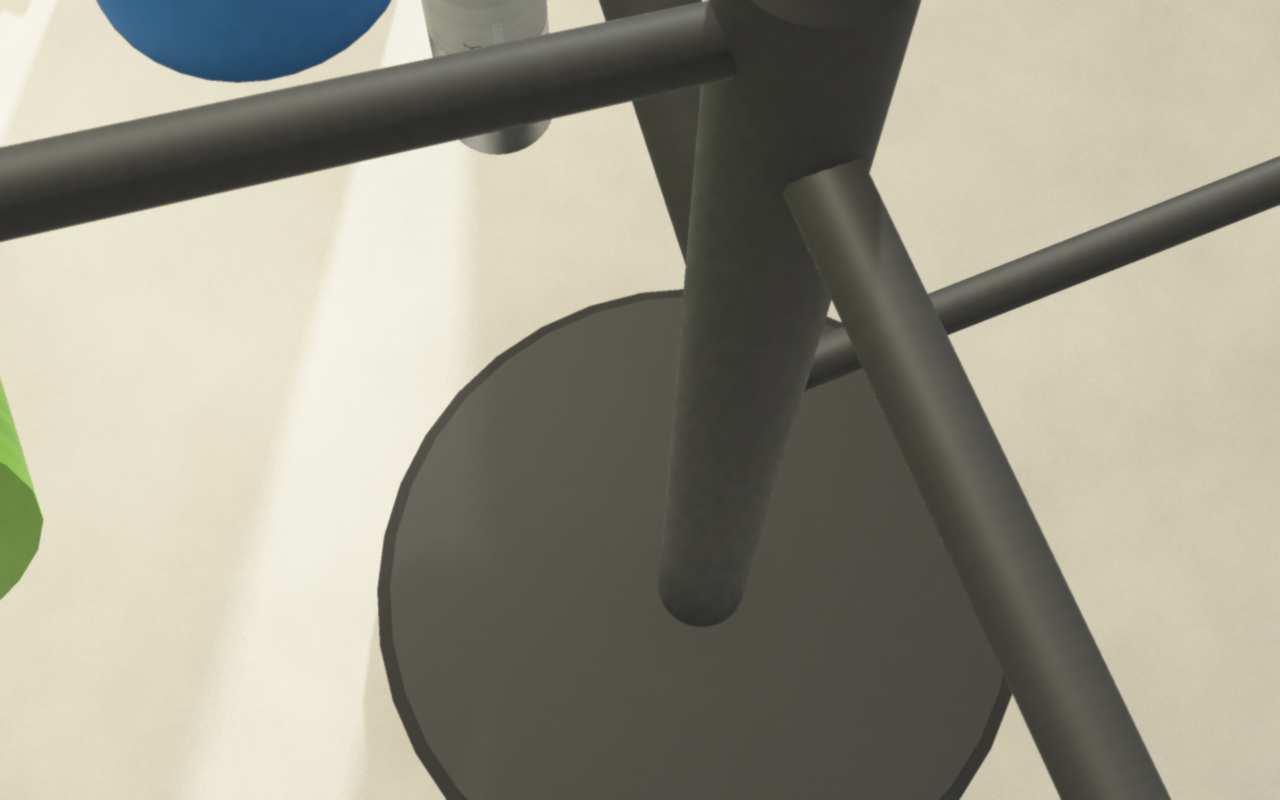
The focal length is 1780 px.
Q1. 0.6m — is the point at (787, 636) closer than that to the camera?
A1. Yes

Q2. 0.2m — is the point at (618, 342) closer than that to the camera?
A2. No

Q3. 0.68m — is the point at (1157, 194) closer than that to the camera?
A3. Yes

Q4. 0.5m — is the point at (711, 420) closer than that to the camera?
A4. Yes

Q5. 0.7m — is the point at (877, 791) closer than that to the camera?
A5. Yes

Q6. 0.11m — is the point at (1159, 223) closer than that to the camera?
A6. No

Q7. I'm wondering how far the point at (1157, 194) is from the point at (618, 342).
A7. Around 0.128m.

